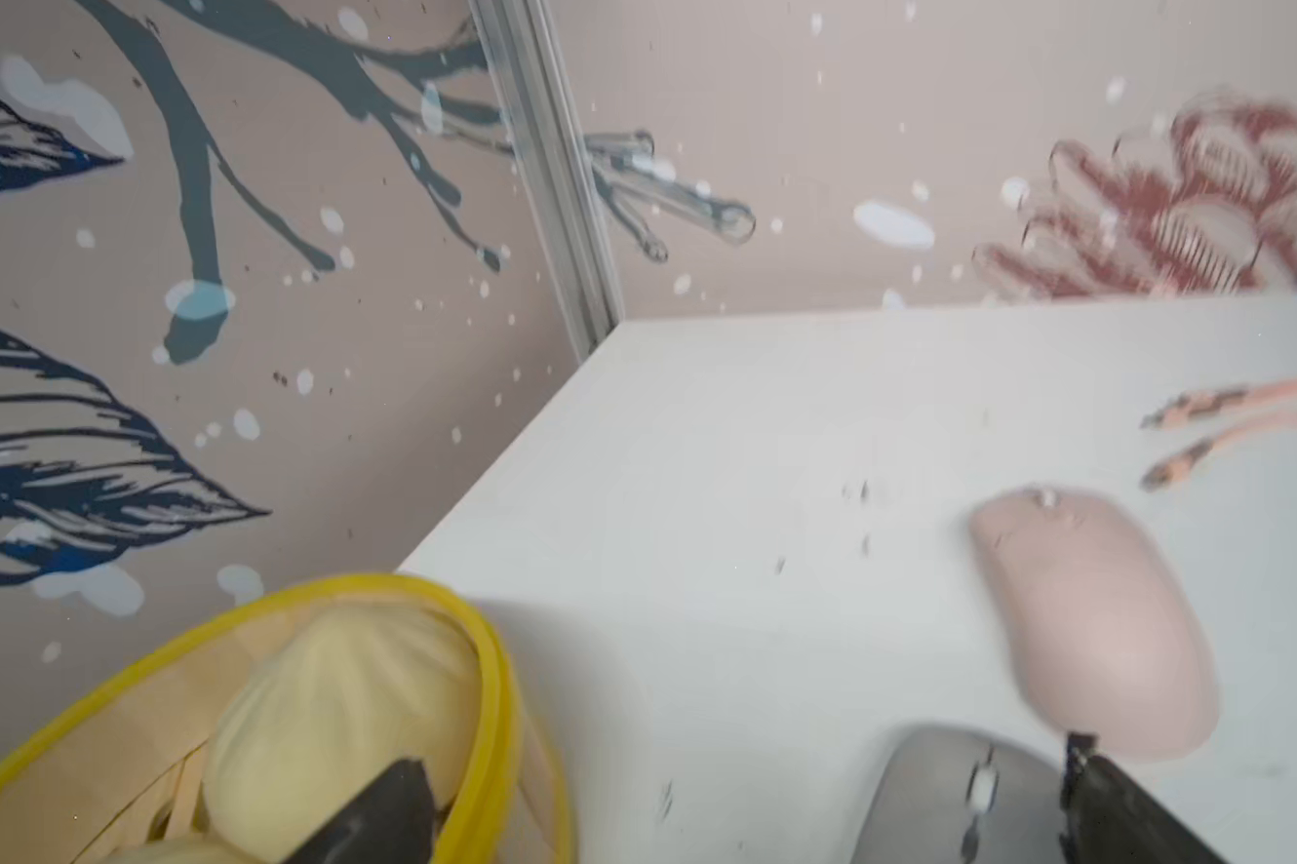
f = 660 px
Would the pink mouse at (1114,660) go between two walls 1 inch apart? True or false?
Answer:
false
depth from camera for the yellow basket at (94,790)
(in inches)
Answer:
approximately 7.9 inches
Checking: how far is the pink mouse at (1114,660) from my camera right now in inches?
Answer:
approximately 8.3 inches
